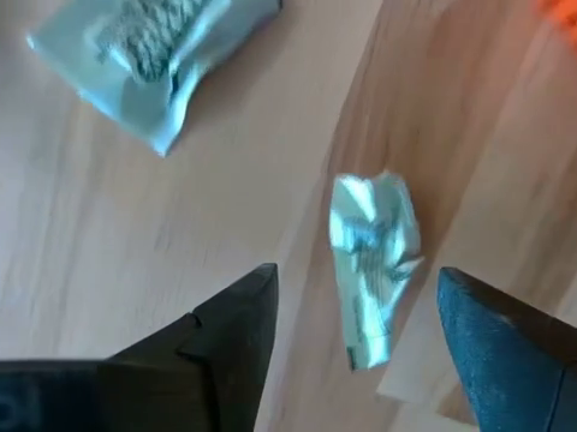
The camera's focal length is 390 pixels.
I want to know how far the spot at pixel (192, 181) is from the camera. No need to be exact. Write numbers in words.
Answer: Twelve centimetres.
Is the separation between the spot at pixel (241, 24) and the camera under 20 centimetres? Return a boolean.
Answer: True
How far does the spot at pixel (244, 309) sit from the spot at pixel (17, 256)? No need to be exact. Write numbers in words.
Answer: Ten centimetres.
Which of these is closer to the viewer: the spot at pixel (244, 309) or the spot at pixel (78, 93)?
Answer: The spot at pixel (244, 309).
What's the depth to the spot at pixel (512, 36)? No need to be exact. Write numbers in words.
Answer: Ten centimetres.
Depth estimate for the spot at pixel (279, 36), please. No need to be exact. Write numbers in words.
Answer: Eleven centimetres.
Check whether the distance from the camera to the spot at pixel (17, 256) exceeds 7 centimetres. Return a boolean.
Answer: True
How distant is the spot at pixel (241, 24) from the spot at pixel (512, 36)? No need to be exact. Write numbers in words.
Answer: Eight centimetres.
